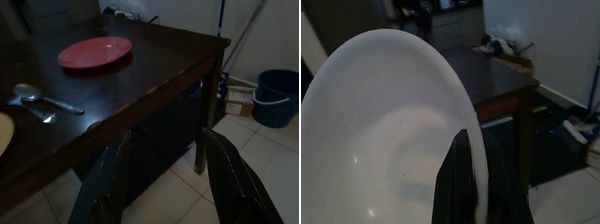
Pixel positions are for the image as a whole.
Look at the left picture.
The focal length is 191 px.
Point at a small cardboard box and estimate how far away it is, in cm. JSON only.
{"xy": [240, 100], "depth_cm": 115.3}
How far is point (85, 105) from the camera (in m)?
0.354
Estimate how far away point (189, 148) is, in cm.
105.1
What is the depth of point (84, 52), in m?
0.547
